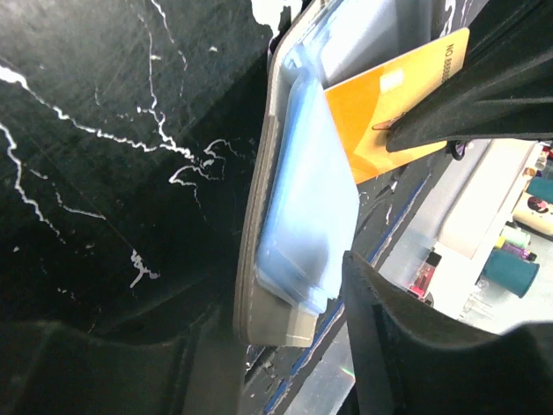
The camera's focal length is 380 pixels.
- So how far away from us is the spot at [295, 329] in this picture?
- Roughly 13.3 cm.
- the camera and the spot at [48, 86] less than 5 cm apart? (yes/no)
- No.
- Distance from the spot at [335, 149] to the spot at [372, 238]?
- Roughly 20.2 cm.
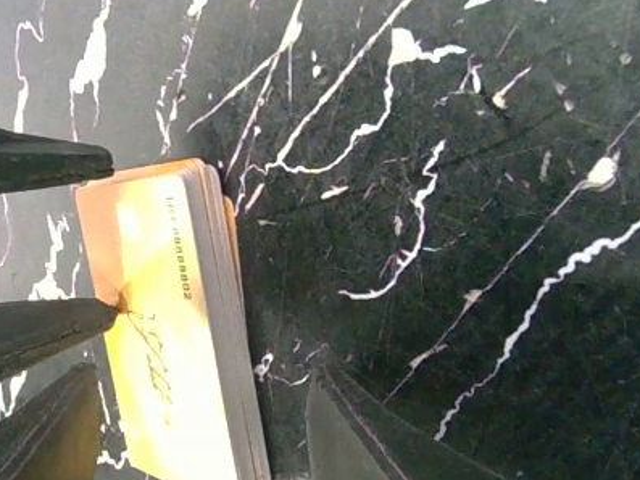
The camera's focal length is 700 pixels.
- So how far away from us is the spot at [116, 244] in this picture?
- Roughly 18.2 cm.
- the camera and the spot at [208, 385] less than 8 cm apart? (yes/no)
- No.
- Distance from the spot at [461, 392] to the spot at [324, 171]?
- Roughly 5.0 cm.
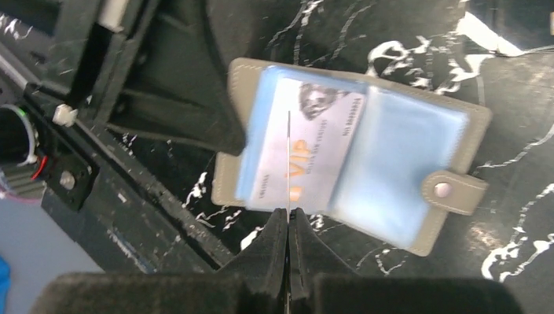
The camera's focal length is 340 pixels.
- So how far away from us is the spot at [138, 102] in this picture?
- Roughly 17.7 cm.
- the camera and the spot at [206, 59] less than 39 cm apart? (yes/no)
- Yes.
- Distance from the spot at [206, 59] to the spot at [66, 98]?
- Roughly 6.2 cm.
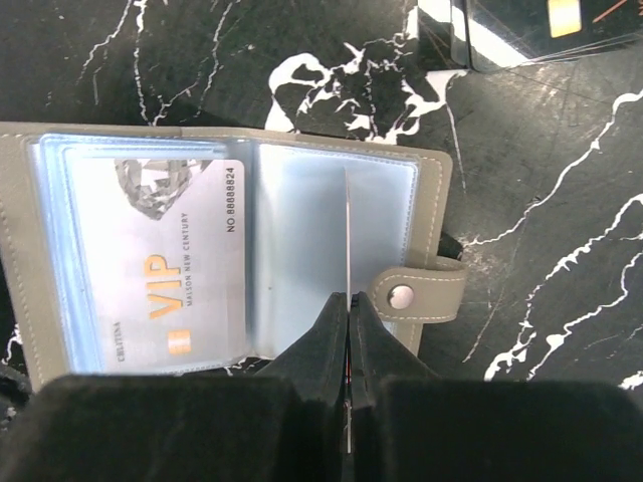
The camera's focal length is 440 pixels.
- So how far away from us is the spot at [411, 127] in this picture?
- Roughly 15.6 cm.
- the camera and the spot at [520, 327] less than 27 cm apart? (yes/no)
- Yes.
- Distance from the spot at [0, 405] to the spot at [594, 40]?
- Roughly 33.4 cm.
